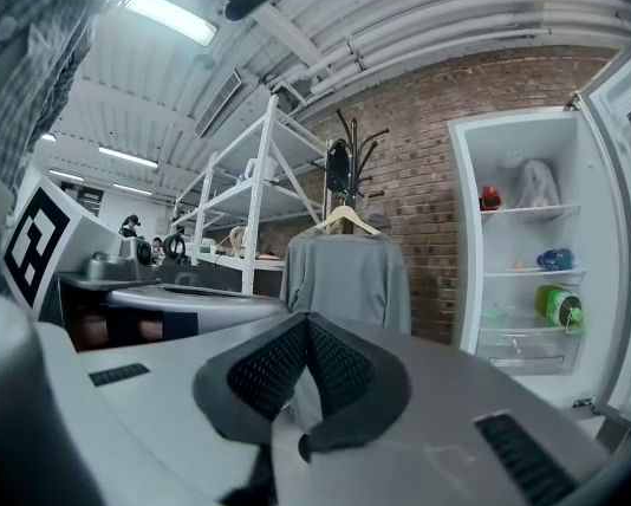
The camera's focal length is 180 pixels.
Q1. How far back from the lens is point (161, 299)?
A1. Approx. 2.8 in

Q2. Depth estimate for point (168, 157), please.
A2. Approx. 110.7 in

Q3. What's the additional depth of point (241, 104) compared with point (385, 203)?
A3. Approx. 12.4 in

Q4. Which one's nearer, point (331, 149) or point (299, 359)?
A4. Point (299, 359)

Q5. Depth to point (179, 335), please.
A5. Approx. 2.8 in

